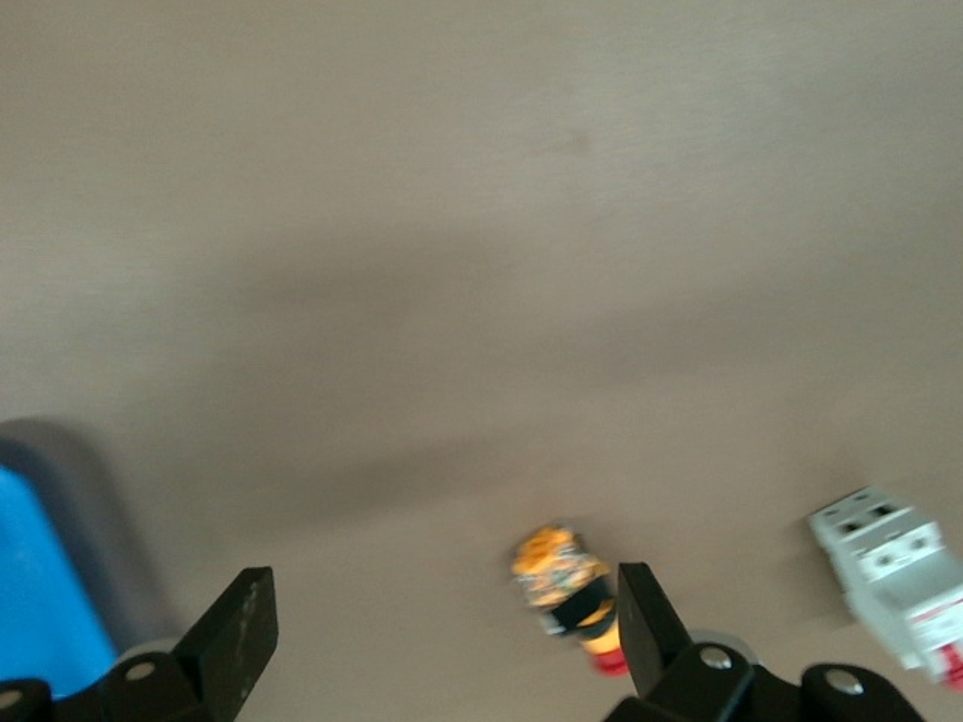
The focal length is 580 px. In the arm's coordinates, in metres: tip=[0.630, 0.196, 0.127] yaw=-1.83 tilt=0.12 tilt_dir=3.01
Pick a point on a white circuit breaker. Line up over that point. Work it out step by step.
White circuit breaker: at (896, 581)
Going straight down, the gripper lands at: (456, 420)
Error right in the image: about 0.206 m
Error up in the image: about -0.070 m
Image right, in the arm's axes = (cos(yaw), sin(yaw)) = (cos(-1.83), sin(-1.83)) = (-0.256, -0.967)
Image up, in the arm's axes = (-sin(yaw), cos(yaw)) = (0.967, -0.256)
Move = error right * image right + error up * image up = 0.206 * (-0.256, -0.967) + (-0.070) * (0.967, -0.256) = (-0.120, -0.181) m
New position = tip + move = (0.630, 0.196) + (-0.120, -0.181) = (0.510, 0.015) m
Distance to move = sqrt((-0.120)^2 + (-0.181)^2) = 0.217 m
Already lined up (within 0.02 m)? 0.217 >= 0.02, so no
